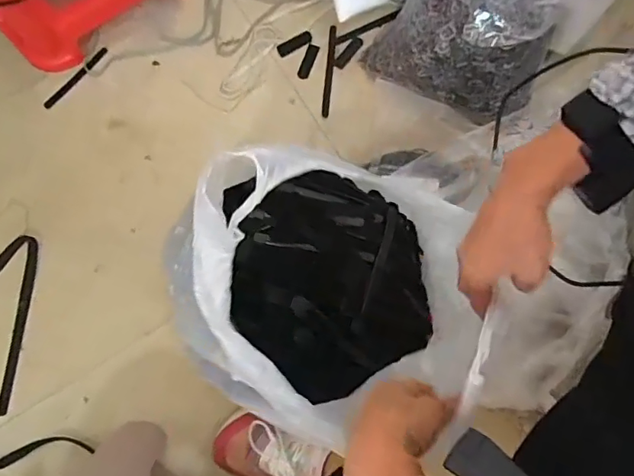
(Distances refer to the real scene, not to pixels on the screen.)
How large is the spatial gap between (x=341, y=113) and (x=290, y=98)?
0.08 m

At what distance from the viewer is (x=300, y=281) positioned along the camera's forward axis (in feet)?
1.69

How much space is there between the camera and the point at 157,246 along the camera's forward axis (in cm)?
71.9

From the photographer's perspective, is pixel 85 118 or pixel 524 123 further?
pixel 85 118

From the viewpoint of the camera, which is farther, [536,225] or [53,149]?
[53,149]

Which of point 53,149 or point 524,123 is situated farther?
point 53,149

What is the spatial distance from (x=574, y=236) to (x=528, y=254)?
245 mm

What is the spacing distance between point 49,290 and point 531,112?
68.8 centimetres

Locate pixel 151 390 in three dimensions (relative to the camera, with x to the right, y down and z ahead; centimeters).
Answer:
(-22.5, 20.7, 68.3)

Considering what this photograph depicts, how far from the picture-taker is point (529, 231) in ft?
1.20

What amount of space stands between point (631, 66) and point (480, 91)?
1.144 feet

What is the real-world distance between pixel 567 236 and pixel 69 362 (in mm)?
663

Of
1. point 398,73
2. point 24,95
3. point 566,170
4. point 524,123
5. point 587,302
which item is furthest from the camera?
point 24,95

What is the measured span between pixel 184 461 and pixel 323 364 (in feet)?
0.91

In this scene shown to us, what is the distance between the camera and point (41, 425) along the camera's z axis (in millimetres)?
674

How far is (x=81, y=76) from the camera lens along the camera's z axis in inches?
29.94

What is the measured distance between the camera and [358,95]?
734 millimetres

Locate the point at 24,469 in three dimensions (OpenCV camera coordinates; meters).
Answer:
(-0.387, 0.306, 0.665)

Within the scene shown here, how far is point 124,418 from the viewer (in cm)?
67.5

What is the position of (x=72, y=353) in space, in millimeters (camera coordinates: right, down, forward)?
(-339, 160, 697)

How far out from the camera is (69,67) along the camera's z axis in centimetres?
76.2

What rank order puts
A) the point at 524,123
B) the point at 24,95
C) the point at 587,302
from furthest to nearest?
the point at 24,95 > the point at 524,123 > the point at 587,302

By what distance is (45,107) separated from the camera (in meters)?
0.75
